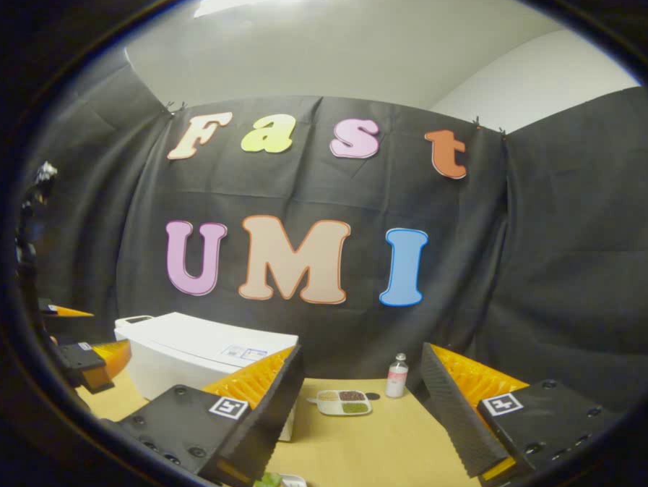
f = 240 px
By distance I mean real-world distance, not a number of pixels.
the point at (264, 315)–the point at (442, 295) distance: 27 inches.
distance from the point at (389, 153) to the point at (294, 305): 31 inches.
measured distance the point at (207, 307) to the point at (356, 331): 23 inches.
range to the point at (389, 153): 35 inches.
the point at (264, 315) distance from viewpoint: 31 inches.
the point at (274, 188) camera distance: 34 inches.
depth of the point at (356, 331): 31 inches.
